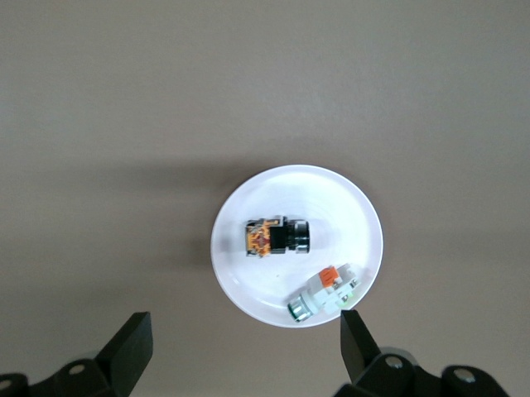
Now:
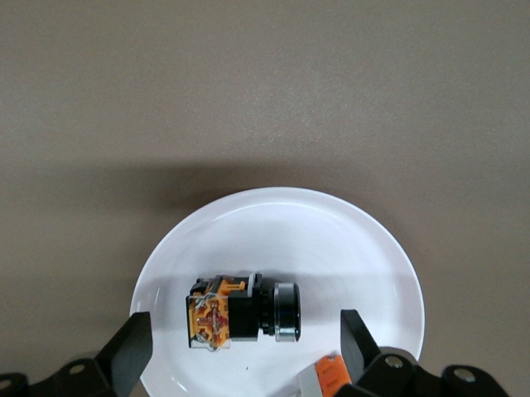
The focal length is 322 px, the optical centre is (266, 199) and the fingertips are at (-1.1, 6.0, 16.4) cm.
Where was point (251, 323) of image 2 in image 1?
[282, 243]
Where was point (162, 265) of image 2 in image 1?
[228, 213]
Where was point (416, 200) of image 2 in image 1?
[380, 172]
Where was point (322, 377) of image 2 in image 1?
[323, 278]
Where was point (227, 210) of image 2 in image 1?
[266, 179]
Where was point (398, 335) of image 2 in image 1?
[368, 254]
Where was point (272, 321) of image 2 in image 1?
[293, 241]
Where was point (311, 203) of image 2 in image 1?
[316, 174]
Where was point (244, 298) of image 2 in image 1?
[279, 227]
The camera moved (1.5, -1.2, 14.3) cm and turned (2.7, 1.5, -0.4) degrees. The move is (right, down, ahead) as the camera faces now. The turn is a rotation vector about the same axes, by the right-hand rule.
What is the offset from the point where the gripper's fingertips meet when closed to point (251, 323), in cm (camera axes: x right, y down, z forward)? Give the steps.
In image 1: (282, 243)
Lens distortion: small
With the camera's turn undone = (282, 243) rotated by (-2.7, -1.5, 0.4) degrees = (273, 259)
Shift in y = 259 - 323 = -64 px
Pixels from centre = 259 - 199 = 60 px
Depth = (focal length * move down - pixels from centre * move ahead) / shift = (322 * (-1.2) - 60 * 14.3) / (-64) = (-386.4 - 858) / (-64) = -1244.4 / (-64) = 19.4 cm
Right of the camera = (x - centre x) * depth / focal length = (251 - 266) * 19.4 / 322 = -0.9 cm
Down from the camera = (y - centre y) * depth / focal length = (323 - 199) * 19.4 / 322 = 7.5 cm
Offset = (right, down, depth) - fingertips = (-0.9, 7.5, 19.4) - (-1.1, 6.0, 16.4) = (0.2, 1.5, 3.0) cm
Would the fingertips close on that exact spot? no
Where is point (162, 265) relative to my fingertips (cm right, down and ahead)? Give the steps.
In image 1: (228, 213)
Lens distortion: small
With the camera's turn undone = (228, 213) rotated by (-2.7, -1.5, 0.4) degrees = (219, 228)
Shift in x = 219 - 162 = 57 px
Pixels from centre = 219 - 266 = -47 px
Depth = (focal length * move right - pixels from centre * move ahead) / shift = (322 * 1.5 - (-47) * 14.3) / 57 = (483 - (-672.1)) / 57 = 1155.1 / 57 = 20.3 cm
Right of the camera = (x - centre x) * depth / focal length = (162 - 266) * 20.3 / 322 = -6.6 cm
Down from the camera = (y - centre y) * depth / focal length = (265 - 199) * 20.3 / 322 = 4.2 cm
Offset = (right, down, depth) - fingertips = (-6.6, 4.2, 20.3) - (-1.1, 6.0, 16.4) = (-5.5, -1.8, 3.9) cm
Would the fingertips close on that exact spot? no
